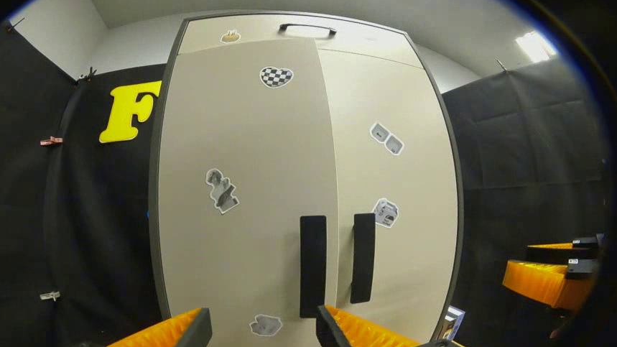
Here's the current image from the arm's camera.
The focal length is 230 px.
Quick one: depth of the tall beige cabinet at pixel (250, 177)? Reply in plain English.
It's about 266 millimeters away.
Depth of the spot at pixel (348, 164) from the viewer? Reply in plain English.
It's 315 millimeters away.
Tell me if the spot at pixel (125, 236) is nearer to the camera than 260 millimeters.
No
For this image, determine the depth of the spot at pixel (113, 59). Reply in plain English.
It's 727 millimeters away.
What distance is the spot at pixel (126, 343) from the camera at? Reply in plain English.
It's roughly 52 millimeters from the lens.
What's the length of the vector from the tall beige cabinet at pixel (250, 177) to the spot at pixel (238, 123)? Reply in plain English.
That's roughly 83 millimeters.
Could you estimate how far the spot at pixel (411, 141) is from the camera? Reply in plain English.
350 millimeters, roughly.
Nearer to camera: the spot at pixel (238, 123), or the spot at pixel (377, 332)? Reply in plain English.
The closer one is the spot at pixel (377, 332).
